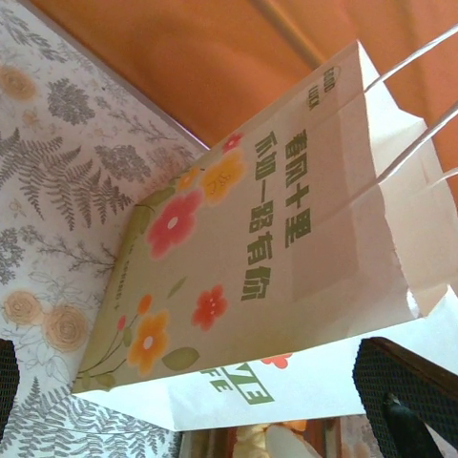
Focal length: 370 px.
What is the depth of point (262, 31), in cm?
45.2
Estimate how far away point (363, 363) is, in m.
0.092
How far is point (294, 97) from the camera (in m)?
0.260
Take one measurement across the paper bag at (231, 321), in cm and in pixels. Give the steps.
Real size ≈ 30.6 cm
Opposite edges: (116, 408), (439, 166)
Size in pixels = sqrt((439 - 116)^2 + (408 - 166)^2) = 404 px
